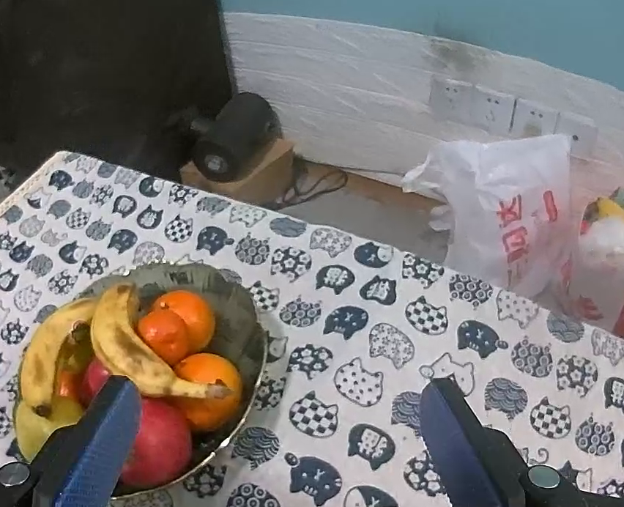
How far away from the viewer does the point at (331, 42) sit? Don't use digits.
eight hundred eighty-four millimetres
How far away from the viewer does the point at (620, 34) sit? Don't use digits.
five hundred sixty-one millimetres
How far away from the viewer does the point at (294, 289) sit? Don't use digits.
four hundred forty-eight millimetres
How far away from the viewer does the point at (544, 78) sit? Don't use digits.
six hundred ninety-nine millimetres
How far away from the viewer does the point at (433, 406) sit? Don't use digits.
one hundred nine millimetres
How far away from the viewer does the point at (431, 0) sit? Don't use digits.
seven hundred fifteen millimetres
